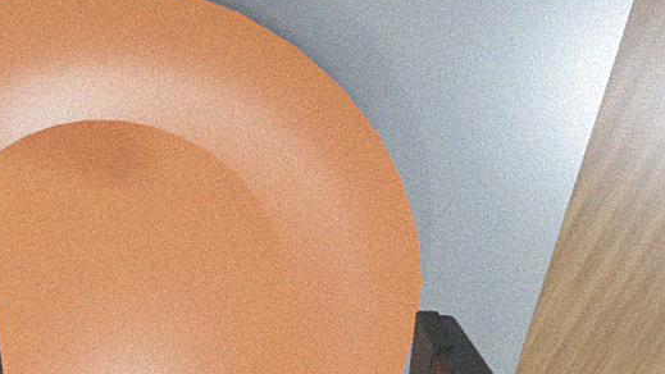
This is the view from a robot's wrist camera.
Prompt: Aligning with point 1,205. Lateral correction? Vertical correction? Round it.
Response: 9 centimeters left; 0 centimeters up

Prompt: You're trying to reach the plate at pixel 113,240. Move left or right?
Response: left

